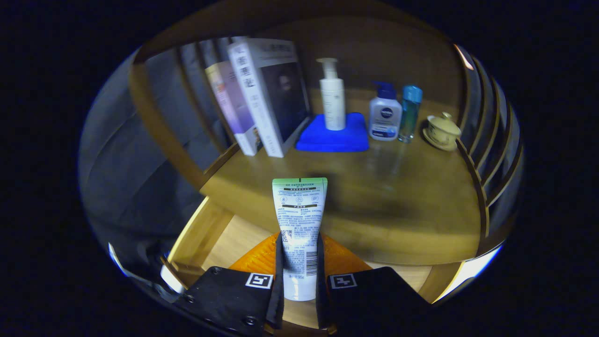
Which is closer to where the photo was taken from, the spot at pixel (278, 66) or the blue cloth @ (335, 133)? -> the spot at pixel (278, 66)
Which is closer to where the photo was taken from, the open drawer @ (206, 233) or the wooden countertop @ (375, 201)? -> the wooden countertop
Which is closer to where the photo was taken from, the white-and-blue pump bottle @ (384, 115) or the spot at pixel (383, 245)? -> the spot at pixel (383, 245)
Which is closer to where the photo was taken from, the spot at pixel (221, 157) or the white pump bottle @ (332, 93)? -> the white pump bottle @ (332, 93)
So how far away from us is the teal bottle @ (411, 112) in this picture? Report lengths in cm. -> approximately 20.8 centimetres
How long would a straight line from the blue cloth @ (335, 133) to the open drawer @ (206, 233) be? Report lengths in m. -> approximately 0.378 metres
